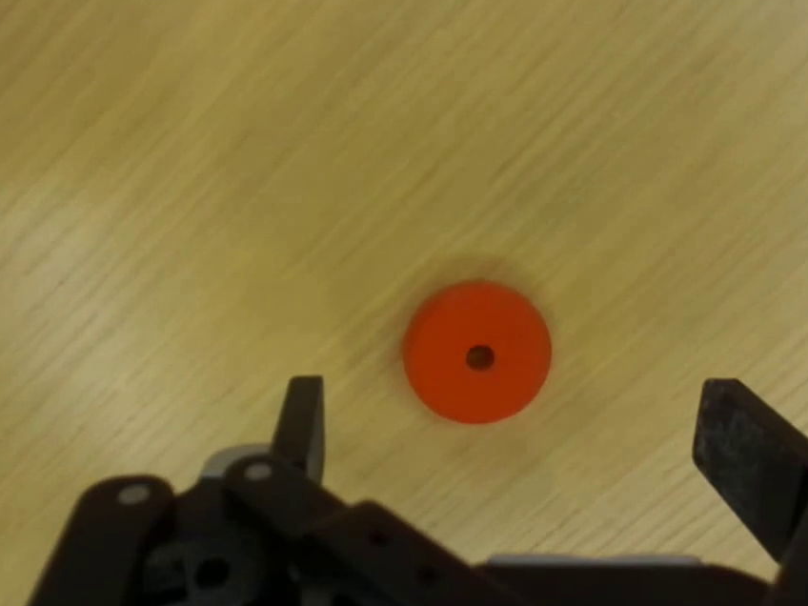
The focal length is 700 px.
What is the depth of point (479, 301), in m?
0.170
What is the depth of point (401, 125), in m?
0.167
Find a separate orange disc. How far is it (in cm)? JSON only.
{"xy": [477, 341], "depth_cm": 17.3}
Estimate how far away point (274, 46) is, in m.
0.161
